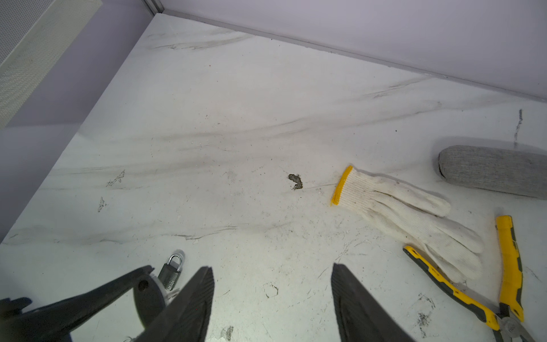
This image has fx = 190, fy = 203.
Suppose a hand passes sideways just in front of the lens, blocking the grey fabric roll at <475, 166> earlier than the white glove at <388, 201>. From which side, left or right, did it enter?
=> right
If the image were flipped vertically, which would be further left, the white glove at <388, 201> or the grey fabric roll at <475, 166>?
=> the white glove
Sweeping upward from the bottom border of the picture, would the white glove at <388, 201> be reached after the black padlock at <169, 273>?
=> yes
